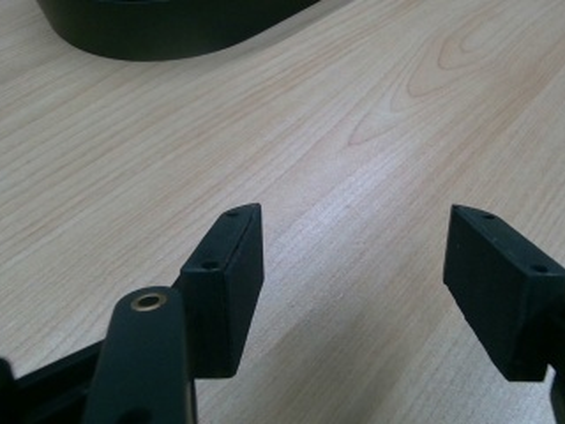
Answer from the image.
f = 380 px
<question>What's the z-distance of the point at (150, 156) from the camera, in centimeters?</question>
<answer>16.9 centimeters</answer>
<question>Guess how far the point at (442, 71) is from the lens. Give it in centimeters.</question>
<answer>19.3 centimeters</answer>
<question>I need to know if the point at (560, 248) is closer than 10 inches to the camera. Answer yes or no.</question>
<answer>yes</answer>
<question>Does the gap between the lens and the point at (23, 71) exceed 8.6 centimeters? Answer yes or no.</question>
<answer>yes</answer>
